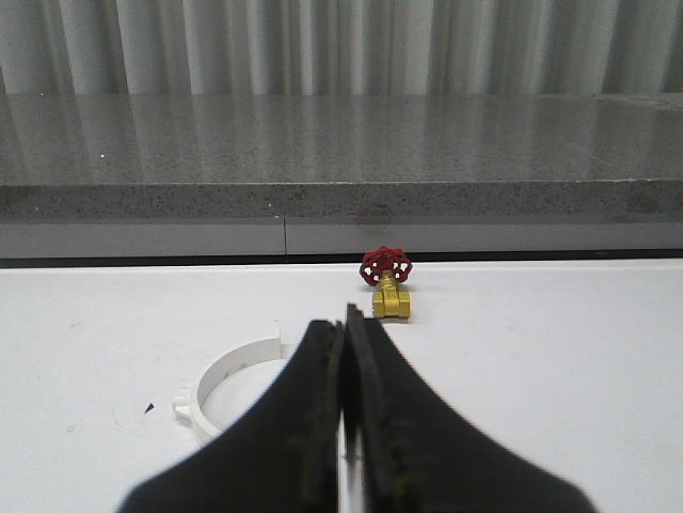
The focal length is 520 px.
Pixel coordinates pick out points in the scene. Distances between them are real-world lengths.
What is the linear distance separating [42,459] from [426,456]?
0.36 metres

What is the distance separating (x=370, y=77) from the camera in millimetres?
1020

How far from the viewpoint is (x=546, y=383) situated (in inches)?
15.77

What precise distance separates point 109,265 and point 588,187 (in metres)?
0.53

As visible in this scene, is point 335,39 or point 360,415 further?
point 335,39

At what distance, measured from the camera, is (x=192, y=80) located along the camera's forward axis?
1.02 meters

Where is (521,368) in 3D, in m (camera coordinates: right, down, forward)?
(0.142, 0.107, 0.418)

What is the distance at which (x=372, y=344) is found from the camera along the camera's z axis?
0.11m

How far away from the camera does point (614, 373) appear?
40.9 centimetres

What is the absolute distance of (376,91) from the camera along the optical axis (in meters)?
1.04

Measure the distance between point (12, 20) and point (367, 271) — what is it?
3.009ft

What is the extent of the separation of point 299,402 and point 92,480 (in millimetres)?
310

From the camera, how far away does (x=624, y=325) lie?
47.0cm

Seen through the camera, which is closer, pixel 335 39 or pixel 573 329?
pixel 573 329

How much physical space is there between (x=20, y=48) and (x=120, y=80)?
0.19 m

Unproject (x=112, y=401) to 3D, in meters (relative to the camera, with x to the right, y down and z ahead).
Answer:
(-0.171, 0.125, 0.392)

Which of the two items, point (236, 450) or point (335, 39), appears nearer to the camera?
point (236, 450)

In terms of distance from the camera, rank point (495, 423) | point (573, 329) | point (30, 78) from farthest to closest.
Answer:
point (30, 78)
point (573, 329)
point (495, 423)

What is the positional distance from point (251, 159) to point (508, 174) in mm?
297

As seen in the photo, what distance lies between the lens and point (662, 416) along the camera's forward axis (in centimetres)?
36.4

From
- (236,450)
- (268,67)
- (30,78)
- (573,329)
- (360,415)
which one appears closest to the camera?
(236,450)

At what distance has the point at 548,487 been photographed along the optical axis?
6.1cm

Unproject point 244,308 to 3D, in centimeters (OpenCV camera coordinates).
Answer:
(-9.5, 7.3, 50.8)
